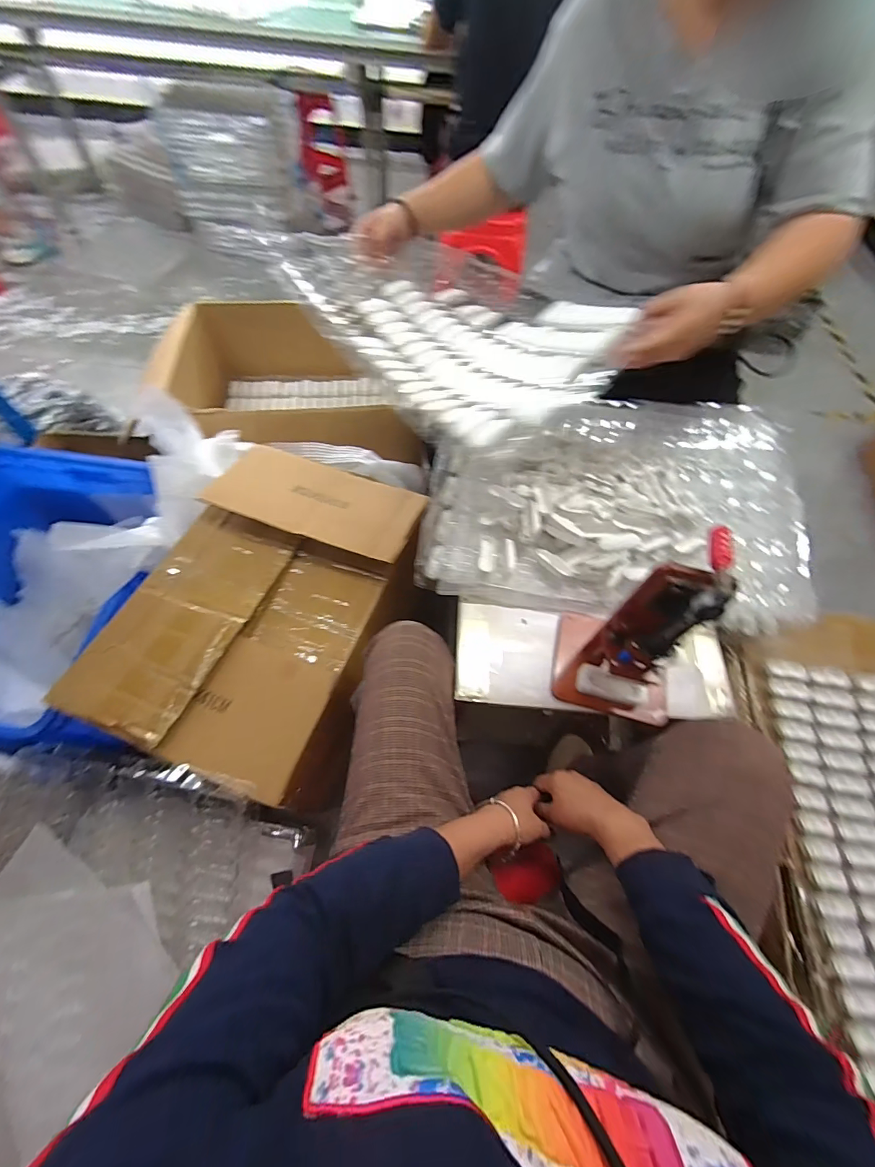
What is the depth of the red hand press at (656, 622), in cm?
51.1
